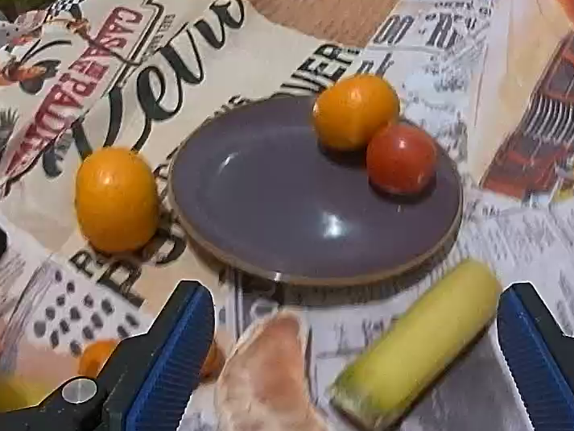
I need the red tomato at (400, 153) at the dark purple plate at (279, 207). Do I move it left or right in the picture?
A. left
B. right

A. left

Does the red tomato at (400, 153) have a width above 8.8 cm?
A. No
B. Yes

A. No

